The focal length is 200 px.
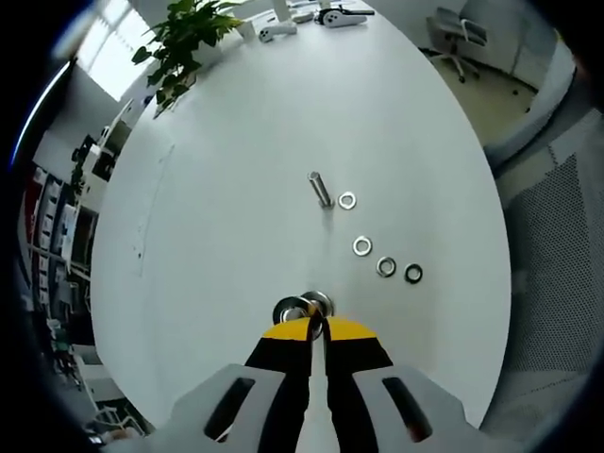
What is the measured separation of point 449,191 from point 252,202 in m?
0.236

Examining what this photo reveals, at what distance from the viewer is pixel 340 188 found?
0.217 metres

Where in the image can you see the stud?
(320, 303)

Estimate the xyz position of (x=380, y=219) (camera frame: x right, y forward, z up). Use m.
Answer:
(0.066, 0.197, 0.011)

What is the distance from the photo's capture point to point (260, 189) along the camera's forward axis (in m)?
0.241

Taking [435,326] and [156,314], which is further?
[156,314]

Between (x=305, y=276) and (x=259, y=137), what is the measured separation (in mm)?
214

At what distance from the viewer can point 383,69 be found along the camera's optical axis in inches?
10.31

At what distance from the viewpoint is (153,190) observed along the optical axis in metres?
0.321

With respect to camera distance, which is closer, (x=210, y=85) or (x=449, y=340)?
(x=449, y=340)

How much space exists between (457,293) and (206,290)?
294 mm

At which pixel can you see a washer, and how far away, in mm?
[292, 310], 128 mm

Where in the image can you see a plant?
(179,42)

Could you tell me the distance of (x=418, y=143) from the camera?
20.9 centimetres

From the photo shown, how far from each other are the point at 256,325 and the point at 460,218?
0.254m

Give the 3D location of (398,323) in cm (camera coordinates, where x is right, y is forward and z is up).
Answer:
(8.0, 16.6, -9.0)

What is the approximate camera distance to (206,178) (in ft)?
0.903

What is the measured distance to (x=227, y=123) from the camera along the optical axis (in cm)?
30.4

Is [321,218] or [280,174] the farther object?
[280,174]

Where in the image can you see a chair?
(452,39)

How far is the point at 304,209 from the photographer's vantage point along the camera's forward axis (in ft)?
0.720

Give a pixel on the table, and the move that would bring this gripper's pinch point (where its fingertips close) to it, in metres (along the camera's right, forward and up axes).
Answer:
[235, 189], offset (-0.107, 0.128, 0.106)
